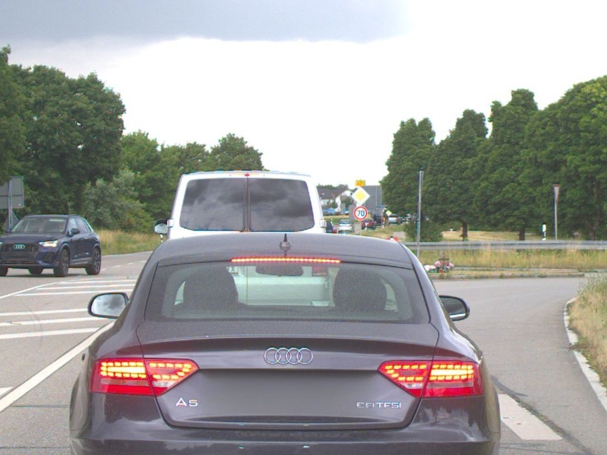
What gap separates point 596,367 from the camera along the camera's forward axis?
62.6ft

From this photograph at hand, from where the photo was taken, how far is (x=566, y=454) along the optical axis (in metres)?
12.3

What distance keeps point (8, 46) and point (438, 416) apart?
68.7m

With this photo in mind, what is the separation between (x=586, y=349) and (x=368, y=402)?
1433 centimetres

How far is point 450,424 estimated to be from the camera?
7553mm

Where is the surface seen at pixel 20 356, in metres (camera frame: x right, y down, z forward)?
(-2.91, 1.33, 20.25)

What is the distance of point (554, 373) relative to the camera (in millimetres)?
18506

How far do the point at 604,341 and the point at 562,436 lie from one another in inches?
340

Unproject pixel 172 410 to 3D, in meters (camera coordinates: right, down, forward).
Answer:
(-0.50, 0.70, 7.51)

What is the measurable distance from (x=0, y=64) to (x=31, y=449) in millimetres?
62541

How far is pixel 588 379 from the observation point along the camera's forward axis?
17.6m

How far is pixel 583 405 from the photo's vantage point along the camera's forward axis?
610 inches

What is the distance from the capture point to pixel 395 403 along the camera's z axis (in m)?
7.55

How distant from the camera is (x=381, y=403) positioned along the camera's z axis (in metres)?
7.56

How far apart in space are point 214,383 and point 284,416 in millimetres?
299

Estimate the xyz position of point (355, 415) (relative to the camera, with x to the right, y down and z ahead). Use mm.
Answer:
(202, 720, 7566)

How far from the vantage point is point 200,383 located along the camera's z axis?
752 centimetres
